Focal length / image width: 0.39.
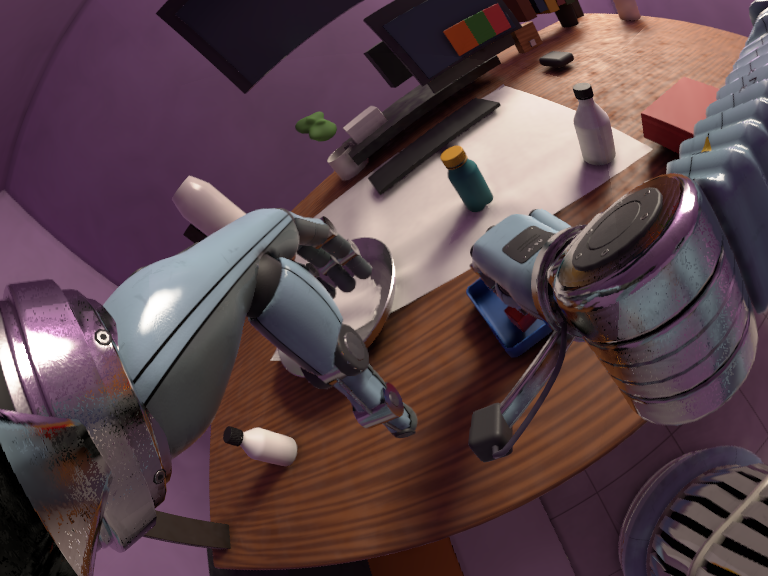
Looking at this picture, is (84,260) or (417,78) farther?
(84,260)

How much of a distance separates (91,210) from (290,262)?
2.137 m

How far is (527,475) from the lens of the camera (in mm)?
252

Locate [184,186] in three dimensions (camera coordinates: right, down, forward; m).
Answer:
(-0.699, -0.356, 0.846)

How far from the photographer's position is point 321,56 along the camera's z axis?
1.155 m

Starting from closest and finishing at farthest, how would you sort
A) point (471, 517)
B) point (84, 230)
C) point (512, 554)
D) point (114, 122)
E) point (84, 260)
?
point (471, 517)
point (512, 554)
point (114, 122)
point (84, 230)
point (84, 260)

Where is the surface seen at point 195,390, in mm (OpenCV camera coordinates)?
(-42, 23, 55)

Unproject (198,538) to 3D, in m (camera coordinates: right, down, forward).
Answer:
(-0.374, 0.505, 0.369)

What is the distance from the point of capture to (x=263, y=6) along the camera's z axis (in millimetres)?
576

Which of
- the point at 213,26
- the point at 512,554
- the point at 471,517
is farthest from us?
the point at 512,554

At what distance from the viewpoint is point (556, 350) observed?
0.454ft

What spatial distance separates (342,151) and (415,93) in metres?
0.345

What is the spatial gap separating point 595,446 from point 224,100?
177.1 cm

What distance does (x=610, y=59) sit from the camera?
1.654 ft

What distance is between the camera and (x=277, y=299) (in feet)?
0.329

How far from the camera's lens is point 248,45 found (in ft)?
2.128

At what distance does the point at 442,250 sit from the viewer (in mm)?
515

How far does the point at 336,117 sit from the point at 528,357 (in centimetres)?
150.1

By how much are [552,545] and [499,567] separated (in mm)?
191

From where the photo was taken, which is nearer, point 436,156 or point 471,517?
point 471,517

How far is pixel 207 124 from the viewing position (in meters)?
1.199

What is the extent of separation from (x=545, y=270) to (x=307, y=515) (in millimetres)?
488
